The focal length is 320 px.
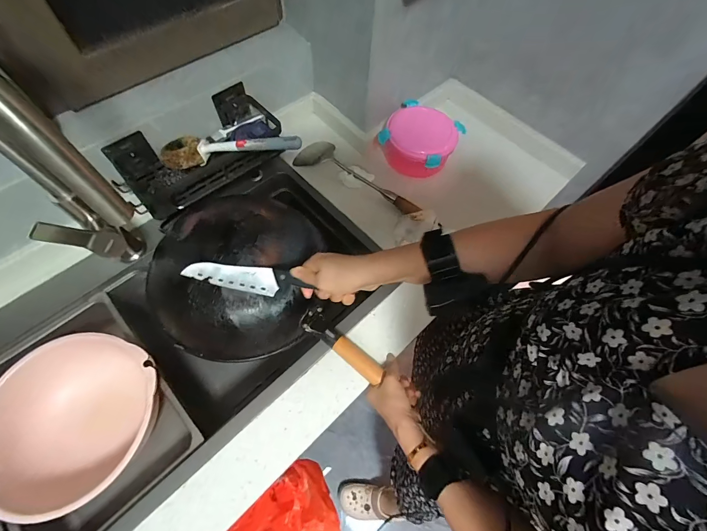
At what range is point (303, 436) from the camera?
508 mm

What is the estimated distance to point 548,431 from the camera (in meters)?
0.217

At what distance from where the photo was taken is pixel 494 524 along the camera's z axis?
1.138 feet

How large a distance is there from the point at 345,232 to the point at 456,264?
346mm

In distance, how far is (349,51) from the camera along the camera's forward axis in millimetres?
668

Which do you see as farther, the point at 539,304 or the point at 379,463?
the point at 379,463

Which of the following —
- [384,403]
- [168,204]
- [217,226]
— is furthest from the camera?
[168,204]

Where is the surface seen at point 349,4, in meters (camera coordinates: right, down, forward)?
(-0.007, -0.472, 0.580)

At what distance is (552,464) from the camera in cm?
20.9

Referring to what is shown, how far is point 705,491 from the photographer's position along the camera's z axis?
0.509 feet

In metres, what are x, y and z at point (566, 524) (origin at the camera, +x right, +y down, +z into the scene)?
(0.130, 0.158, 0.195)

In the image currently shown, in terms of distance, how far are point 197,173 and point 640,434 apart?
0.690 metres

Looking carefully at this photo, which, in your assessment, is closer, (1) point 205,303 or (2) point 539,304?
(2) point 539,304

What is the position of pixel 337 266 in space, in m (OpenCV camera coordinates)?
(-0.020, 0.002, 0.406)

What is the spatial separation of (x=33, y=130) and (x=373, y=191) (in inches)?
21.25

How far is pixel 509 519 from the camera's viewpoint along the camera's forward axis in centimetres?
34.7

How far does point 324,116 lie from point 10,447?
2.790 ft

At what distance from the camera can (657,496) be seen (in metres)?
0.165

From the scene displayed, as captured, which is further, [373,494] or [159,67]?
[373,494]

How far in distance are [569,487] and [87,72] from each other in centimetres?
81.6

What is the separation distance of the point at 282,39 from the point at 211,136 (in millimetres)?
258

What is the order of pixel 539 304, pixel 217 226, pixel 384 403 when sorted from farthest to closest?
pixel 217 226
pixel 384 403
pixel 539 304

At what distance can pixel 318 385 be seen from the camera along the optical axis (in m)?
0.535
